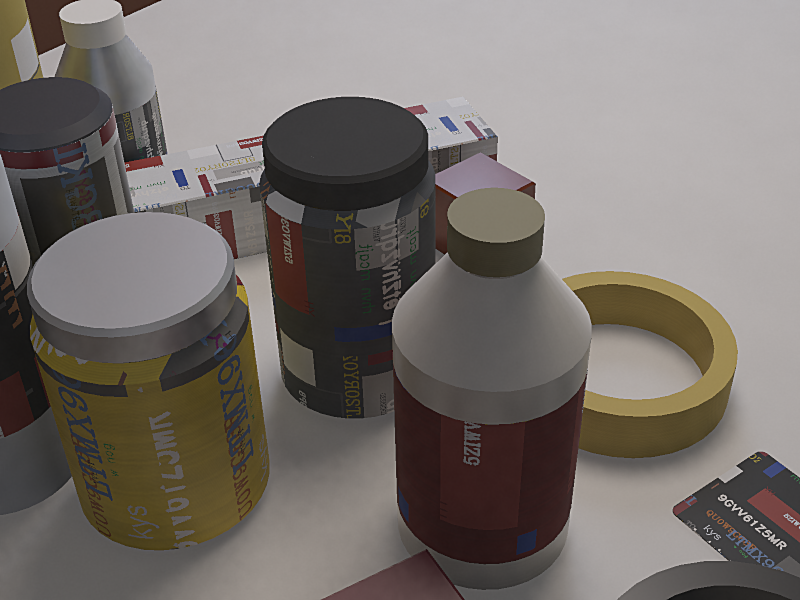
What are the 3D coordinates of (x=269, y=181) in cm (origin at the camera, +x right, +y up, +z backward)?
(-4.9, 4.5, -41.4)

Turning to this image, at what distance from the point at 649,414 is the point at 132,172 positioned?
0.283 meters

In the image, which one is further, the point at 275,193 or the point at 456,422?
the point at 275,193

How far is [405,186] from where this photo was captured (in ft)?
1.329

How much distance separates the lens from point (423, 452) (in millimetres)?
370

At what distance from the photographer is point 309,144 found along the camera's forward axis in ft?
1.349

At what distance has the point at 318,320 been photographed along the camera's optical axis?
433 mm

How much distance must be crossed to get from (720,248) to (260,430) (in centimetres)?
27.2

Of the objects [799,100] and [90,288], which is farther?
[799,100]

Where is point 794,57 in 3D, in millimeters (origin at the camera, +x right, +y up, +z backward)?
(262, 161, -727)

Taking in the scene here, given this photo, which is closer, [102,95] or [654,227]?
[102,95]

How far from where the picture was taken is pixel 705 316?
1.586 feet

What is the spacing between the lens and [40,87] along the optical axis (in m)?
0.428

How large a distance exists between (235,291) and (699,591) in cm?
18.2

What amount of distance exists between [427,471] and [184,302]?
0.327 ft

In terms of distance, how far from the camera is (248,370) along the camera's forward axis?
39.4 cm

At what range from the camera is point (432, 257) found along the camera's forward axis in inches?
17.35

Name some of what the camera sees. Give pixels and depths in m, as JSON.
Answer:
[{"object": "bottle", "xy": [489, 397], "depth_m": 0.341}]
